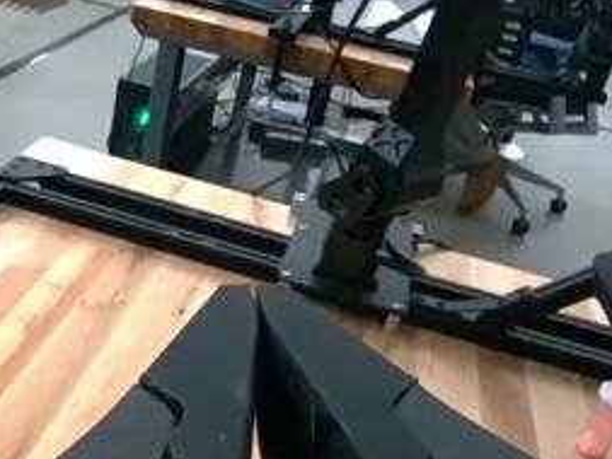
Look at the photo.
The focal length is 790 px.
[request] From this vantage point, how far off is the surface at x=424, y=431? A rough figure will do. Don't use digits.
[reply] Sixty-nine millimetres.
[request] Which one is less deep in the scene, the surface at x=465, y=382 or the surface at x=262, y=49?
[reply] The surface at x=465, y=382.
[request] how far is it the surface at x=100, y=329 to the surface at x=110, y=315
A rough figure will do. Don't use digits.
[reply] Twenty-three millimetres.
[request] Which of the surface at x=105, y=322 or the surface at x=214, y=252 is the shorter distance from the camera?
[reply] The surface at x=105, y=322.
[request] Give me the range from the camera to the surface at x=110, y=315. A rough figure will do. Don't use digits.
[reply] Six hundred seventy-four millimetres.
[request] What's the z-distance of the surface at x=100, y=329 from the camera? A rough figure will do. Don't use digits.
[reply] Six hundred fifty-three millimetres.
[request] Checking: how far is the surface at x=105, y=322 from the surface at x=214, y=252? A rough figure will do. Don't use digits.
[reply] One hundred fifty-seven millimetres.
